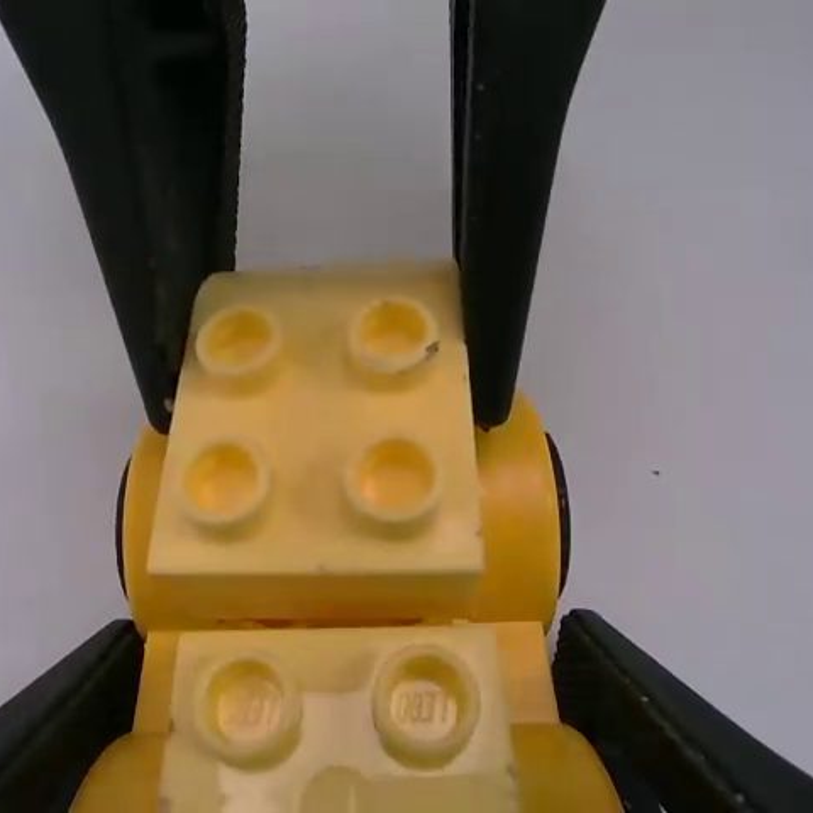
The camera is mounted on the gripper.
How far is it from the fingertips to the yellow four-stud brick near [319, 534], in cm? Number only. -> 3.5
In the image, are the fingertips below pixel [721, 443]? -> yes
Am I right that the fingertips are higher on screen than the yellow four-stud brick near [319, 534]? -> no
